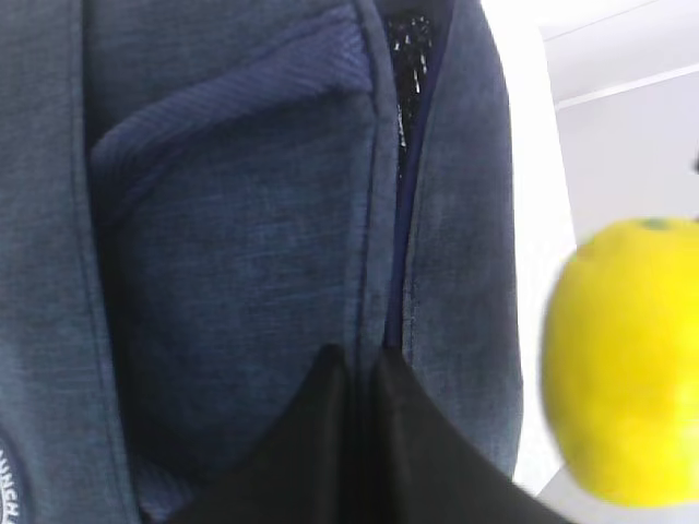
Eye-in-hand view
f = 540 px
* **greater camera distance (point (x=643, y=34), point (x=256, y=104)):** point (x=643, y=34)
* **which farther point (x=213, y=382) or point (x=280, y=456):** point (x=213, y=382)
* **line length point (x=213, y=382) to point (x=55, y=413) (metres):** 0.036
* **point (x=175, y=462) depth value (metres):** 0.133
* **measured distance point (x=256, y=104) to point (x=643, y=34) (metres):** 0.939
